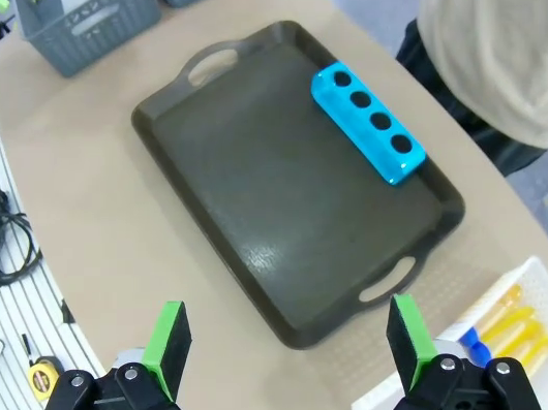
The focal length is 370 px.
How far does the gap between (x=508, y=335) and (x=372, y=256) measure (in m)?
0.207

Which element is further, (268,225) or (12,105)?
(12,105)

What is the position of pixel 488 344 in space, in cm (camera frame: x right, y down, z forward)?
(26.1, 17.2, 38.6)

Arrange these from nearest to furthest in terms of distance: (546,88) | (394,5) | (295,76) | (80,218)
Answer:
(546,88) → (80,218) → (295,76) → (394,5)

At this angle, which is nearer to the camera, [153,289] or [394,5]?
[153,289]

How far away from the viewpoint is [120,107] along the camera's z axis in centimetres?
52.5

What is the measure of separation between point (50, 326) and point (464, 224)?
0.691 meters

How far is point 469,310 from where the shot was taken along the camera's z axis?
0.412 meters

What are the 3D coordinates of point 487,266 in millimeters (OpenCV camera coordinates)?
(282, 83, 438)

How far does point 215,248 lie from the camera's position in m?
0.427

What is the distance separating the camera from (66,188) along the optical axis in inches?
19.34

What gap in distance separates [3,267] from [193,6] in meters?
0.609

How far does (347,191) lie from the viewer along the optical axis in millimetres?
470

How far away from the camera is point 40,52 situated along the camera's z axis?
46.0 cm

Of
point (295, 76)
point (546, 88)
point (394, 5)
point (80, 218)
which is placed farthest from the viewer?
point (394, 5)

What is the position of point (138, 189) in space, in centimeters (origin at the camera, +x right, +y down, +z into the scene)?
(-18.4, -2.1, 48.6)

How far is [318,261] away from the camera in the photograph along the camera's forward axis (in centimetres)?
44.7

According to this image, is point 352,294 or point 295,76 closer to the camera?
point 352,294

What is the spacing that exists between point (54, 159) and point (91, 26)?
0.696 ft

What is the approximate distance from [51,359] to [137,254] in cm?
30.4

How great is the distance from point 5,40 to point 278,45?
23.01 inches

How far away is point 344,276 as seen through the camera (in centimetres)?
44.1

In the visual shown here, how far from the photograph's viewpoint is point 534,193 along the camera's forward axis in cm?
138.6
